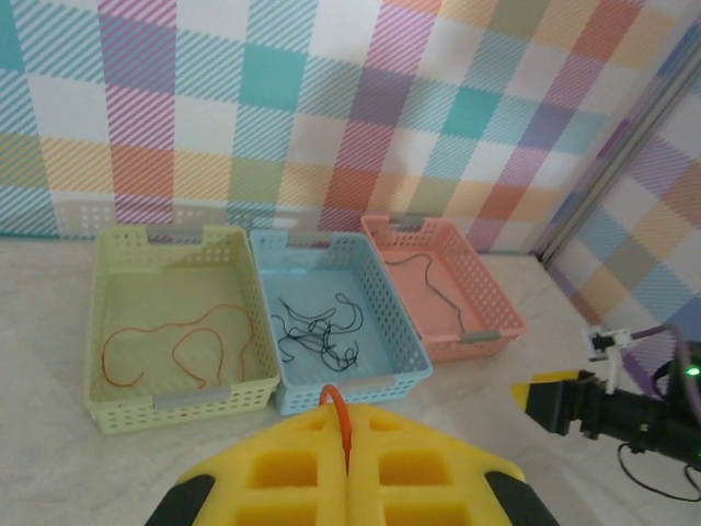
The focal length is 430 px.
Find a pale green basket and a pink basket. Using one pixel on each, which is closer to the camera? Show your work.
Pale green basket: at (159, 274), depth ≈ 67.7 cm
Pink basket: at (458, 274), depth ≈ 85.5 cm
Depths: 67.7 < 85.5
Answer: pale green basket
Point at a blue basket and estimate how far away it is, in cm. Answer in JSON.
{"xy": [305, 269], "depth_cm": 76.9}
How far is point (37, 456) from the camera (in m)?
0.455
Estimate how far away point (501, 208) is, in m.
0.937
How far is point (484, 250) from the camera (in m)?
1.021
